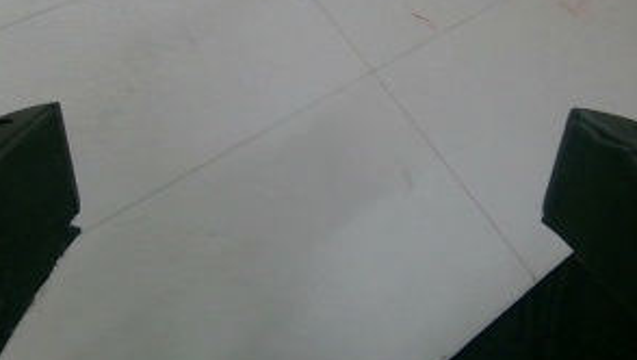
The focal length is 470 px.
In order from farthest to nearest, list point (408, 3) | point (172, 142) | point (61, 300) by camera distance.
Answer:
point (408, 3)
point (172, 142)
point (61, 300)

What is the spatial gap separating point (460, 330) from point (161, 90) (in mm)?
144

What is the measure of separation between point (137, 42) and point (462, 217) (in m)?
0.149

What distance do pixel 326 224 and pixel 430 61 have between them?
92 millimetres

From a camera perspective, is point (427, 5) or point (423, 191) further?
point (427, 5)

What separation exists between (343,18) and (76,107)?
12.0 centimetres

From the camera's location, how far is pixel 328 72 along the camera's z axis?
0.658 ft

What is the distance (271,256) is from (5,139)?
0.112 m

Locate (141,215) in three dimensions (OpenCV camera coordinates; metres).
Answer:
(-0.063, 0.013, 0.162)

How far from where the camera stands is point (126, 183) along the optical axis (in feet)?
0.540

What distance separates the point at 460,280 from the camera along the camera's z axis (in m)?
0.182

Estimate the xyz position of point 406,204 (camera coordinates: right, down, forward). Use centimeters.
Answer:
(3.4, 1.0, 18.8)

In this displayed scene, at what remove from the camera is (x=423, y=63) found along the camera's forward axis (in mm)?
213

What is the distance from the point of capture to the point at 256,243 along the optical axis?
0.168 metres

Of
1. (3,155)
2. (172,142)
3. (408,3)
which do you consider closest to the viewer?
(3,155)

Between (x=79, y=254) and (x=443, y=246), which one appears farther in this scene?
(x=443, y=246)

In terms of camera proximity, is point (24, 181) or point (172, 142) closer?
point (24, 181)

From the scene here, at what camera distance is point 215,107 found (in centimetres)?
18.3

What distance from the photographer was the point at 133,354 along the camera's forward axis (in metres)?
0.146

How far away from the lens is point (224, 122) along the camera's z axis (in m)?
0.182

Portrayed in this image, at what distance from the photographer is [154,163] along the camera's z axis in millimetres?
170

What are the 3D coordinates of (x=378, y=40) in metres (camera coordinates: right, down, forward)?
(0.026, -0.063, 0.212)

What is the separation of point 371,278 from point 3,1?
0.601ft
